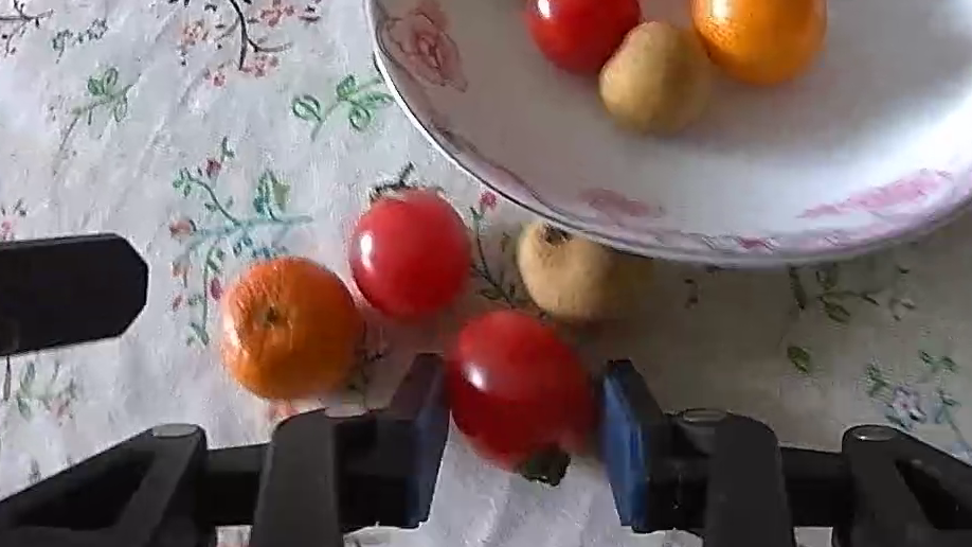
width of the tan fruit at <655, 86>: 24 millimeters
